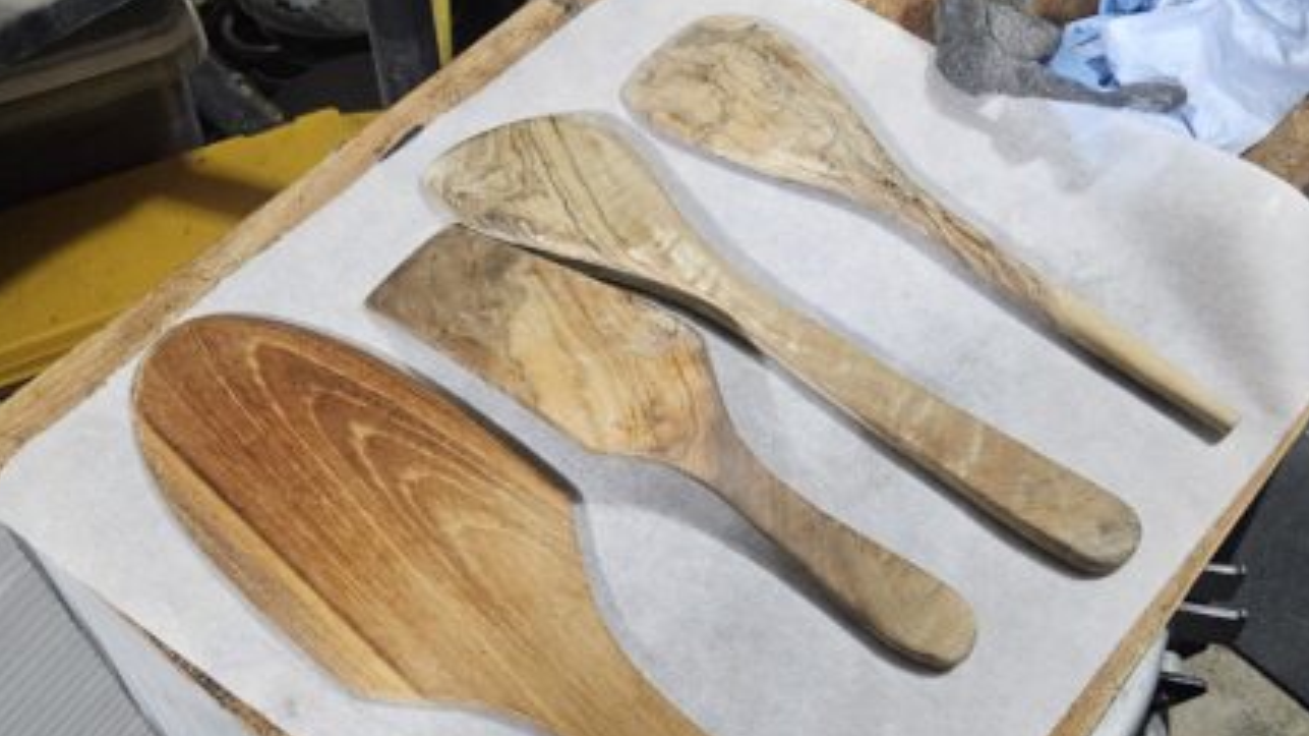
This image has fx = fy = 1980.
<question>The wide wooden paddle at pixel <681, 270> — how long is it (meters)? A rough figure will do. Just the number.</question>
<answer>0.31</answer>
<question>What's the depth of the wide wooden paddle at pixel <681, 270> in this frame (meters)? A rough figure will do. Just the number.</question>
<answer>0.79</answer>
